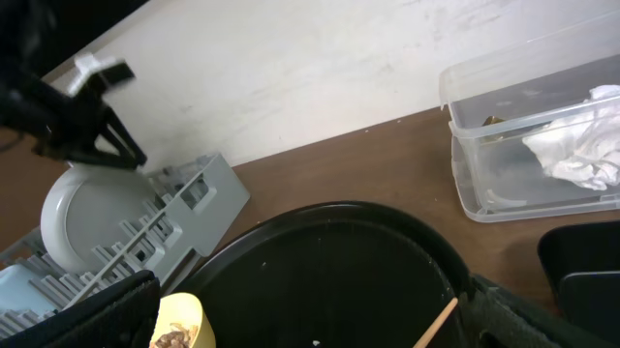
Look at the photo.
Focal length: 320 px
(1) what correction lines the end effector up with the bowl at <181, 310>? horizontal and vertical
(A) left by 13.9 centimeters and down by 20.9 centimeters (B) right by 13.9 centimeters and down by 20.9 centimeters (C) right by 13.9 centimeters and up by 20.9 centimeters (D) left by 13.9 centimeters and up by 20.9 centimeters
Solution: A
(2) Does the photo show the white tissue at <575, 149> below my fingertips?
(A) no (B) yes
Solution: A
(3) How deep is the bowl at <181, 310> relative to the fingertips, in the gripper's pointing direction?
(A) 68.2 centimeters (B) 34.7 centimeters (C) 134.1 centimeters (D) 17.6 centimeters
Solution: D
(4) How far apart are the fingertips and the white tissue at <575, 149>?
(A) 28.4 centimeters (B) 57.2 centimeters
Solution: A
